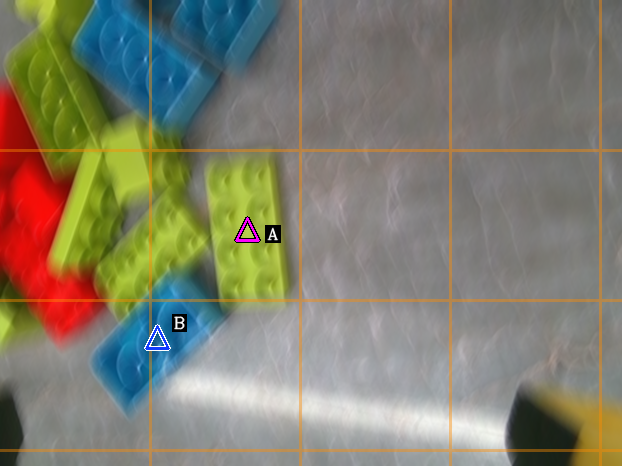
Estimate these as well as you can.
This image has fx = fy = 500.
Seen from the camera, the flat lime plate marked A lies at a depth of 22.2 cm.
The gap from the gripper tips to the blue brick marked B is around 14.1 cm.
